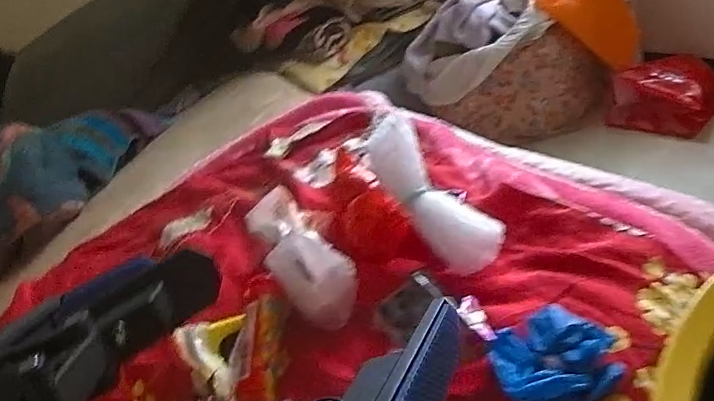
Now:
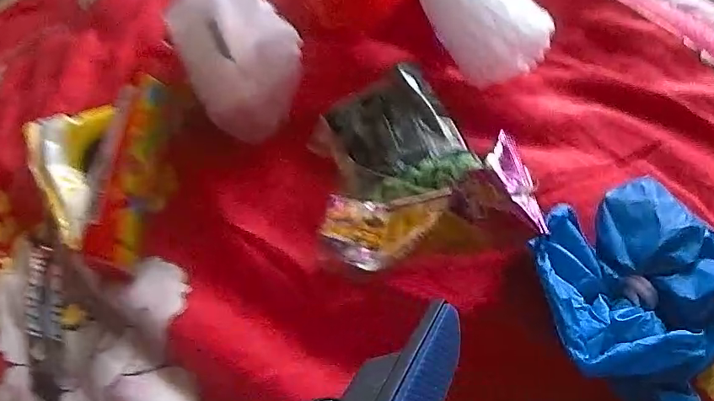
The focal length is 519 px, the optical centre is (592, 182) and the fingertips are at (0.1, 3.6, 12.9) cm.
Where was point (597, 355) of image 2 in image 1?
[518, 388]
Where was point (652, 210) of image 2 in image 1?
[552, 320]
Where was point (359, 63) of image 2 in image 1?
[391, 273]
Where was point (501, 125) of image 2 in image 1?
[482, 295]
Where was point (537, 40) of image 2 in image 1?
[494, 241]
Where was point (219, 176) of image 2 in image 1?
[317, 350]
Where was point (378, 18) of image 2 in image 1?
[396, 244]
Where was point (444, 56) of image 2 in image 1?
[441, 261]
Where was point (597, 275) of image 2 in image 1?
[527, 358]
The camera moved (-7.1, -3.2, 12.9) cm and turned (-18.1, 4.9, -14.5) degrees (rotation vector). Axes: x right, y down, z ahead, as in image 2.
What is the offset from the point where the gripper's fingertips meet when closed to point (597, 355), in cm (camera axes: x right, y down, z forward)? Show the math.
Same point in image 1: (518, 388)
Lens distortion: too large to triangulate
Depth ≈ 12.4 cm
Right of the camera ≈ 0.1 cm
Down from the camera ≈ 4.3 cm
Offset = (right, down, depth) - fingertips = (0.1, 4.3, 12.4) - (0.1, 3.6, 12.9) = (0.0, 0.7, -0.5) cm
Is that point where the fingertips would close? yes
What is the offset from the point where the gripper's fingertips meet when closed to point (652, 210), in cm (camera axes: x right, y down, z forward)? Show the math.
Same point in image 1: (552, 320)
Lens distortion: small
With the camera's turn undone = (552, 320) rotated by (18.1, -4.9, 14.5) degrees = (497, 135)
Shift in x = 497 - 652 = -155 px
Pixels from centre = 497 - 592 = -95 px
Depth = (focal length · move right - pixels from centre · move ahead) / shift = (519 · (-7.1) - (-95) · 12.9) / (-155) = (-3684.9 - (-1225.5)) / (-155) = -2459.4 / (-155) = 15.9 cm
Right of the camera = (x - centre x) · depth / focal length = (652 - 592) · 15.9 / 519 = 1.8 cm
Down from the camera = (y - centre y) · depth / focal length = (210 - 182) · 15.9 / 519 = 0.9 cm
Offset = (right, down, depth) - fingertips = (1.8, 0.9, 15.9) - (0.1, 3.6, 12.9) = (1.7, -2.7, 3.0) cm
Is that point where the fingertips would close? no
